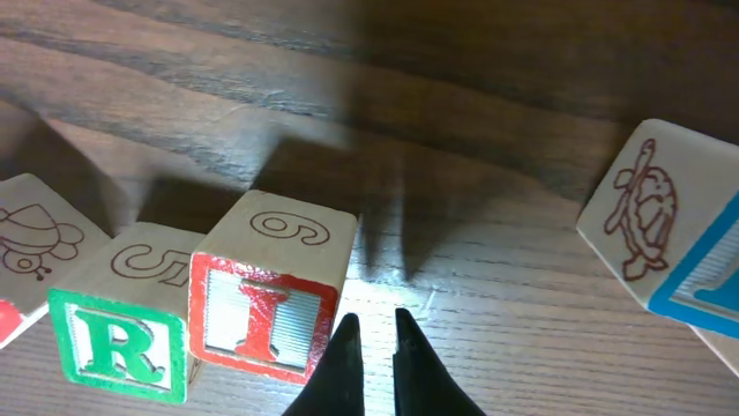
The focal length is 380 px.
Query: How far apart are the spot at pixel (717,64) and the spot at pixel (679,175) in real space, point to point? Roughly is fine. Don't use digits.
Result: Twenty-nine millimetres.
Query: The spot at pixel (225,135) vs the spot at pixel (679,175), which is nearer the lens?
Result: The spot at pixel (679,175).
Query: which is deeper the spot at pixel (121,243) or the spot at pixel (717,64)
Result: The spot at pixel (121,243).
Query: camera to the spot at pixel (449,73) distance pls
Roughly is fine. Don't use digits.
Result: Eighty-one millimetres.
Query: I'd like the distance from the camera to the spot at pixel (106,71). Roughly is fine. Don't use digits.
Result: Eighty-seven millimetres.
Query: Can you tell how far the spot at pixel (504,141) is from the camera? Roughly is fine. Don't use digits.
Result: Eighty-six millimetres.
